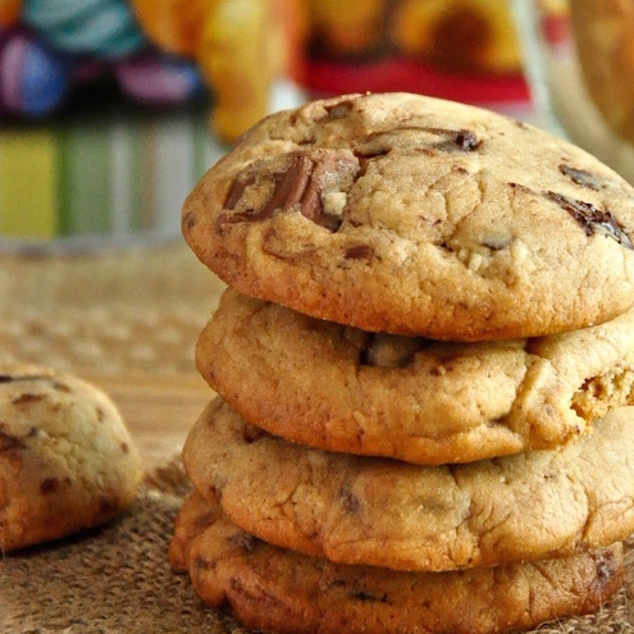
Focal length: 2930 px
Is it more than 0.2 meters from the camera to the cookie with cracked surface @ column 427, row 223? yes
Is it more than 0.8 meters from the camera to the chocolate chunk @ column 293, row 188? no
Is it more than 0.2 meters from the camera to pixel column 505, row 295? yes
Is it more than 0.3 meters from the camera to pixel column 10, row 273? yes
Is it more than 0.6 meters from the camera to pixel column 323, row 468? no
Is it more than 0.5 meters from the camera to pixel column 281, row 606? no
